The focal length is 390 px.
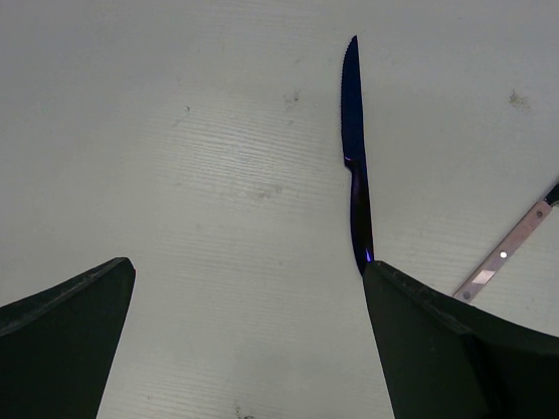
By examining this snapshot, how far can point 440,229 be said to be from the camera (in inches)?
13.20

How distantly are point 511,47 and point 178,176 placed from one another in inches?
12.31

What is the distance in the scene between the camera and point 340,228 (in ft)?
1.098

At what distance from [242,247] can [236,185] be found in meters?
0.054

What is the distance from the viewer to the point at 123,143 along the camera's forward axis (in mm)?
342

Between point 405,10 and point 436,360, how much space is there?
351 mm

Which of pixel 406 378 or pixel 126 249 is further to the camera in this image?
pixel 126 249

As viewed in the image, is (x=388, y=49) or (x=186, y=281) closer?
(x=186, y=281)

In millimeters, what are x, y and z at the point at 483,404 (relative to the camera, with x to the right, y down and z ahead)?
(37, 36, 72)

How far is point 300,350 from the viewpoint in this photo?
1.056 feet

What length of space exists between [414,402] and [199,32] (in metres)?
0.346

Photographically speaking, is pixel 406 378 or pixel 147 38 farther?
pixel 147 38

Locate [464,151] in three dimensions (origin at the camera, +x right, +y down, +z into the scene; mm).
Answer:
(158, -50, 344)

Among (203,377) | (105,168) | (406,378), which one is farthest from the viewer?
(105,168)

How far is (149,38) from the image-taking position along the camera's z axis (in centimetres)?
35.4

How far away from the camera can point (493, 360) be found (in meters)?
0.069

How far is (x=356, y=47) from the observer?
1.161 feet

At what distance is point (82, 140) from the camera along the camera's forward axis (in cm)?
34.2

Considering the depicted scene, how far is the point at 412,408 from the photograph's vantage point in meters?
0.104

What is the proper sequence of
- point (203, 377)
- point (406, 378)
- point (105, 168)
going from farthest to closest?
point (105, 168) → point (203, 377) → point (406, 378)

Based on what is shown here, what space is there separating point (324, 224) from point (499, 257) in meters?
0.148

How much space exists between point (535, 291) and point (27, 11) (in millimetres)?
513

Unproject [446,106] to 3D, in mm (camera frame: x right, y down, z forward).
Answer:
(145, -90, 349)
